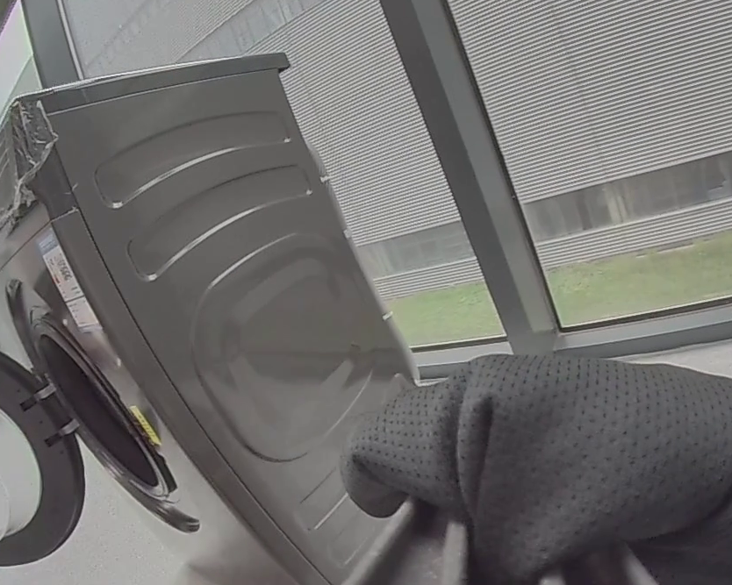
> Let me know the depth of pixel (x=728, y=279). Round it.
80 centimeters.
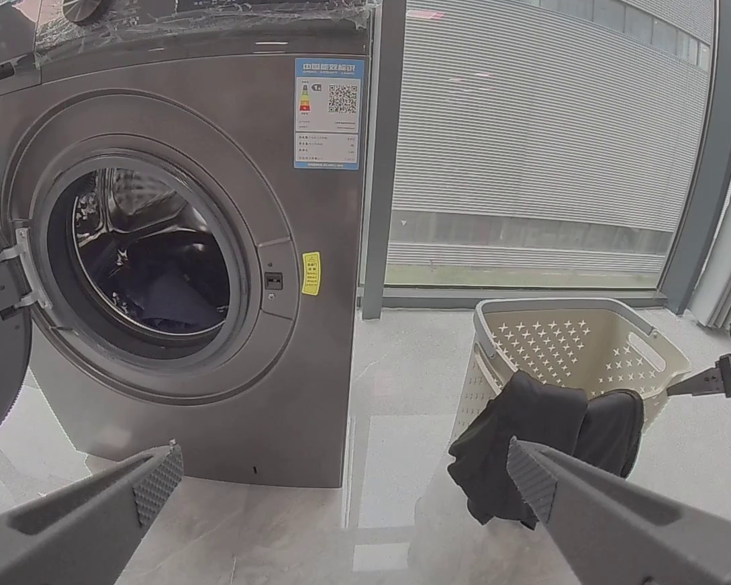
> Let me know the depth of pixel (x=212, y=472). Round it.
60 centimeters.
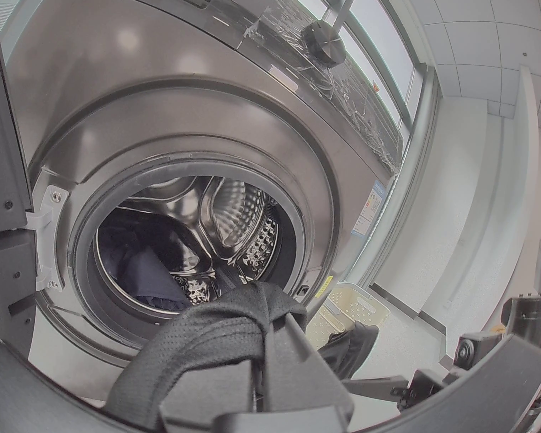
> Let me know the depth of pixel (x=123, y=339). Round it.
19 centimeters.
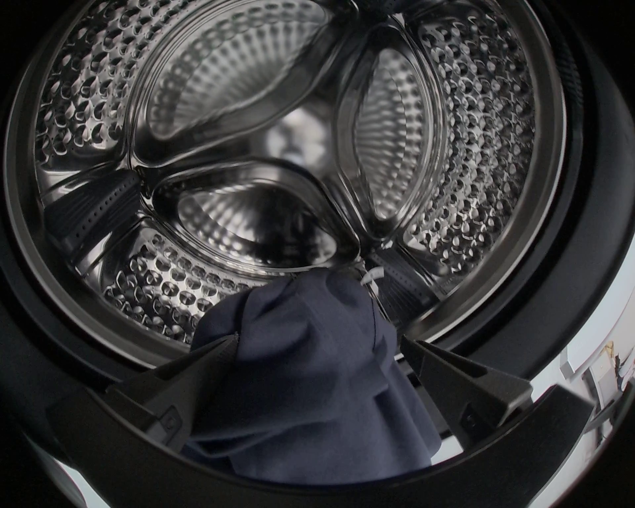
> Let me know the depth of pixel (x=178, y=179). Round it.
19 centimeters.
